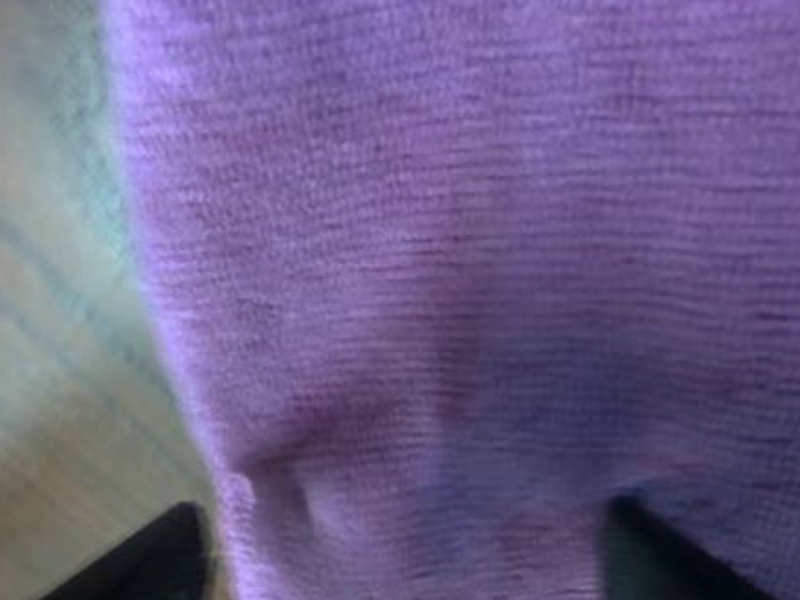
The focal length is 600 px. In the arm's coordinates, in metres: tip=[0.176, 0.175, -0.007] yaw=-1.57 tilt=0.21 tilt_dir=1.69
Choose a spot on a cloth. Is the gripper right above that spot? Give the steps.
Cloth: at (562, 241)
Where the gripper would land: (400, 529)
Gap right in the picture ≈ 0.020 m
Gap up in the picture ≈ 0.049 m
Picture right, in the arm's axes = (cos(yaw), sin(yaw)) = (cos(-1.57), sin(-1.57)) = (0.001, -1.000)
Picture up, in the arm's axes = (-sin(yaw), cos(yaw)) = (1.000, 0.001)
Move = gap right × picture right + gap up × picture up = 0.020 × (0.001, -1.000) + 0.049 × (1.000, 0.001) = (0.049, -0.020) m
Target = tip + move = (0.176, 0.175) + (0.049, -0.020) = (0.225, 0.155) m
Length of the move = √(0.049² + (-0.020)²) = 0.053 m
Lined up (within 0.02 m)? 0.053 ≥ 0.02, so no
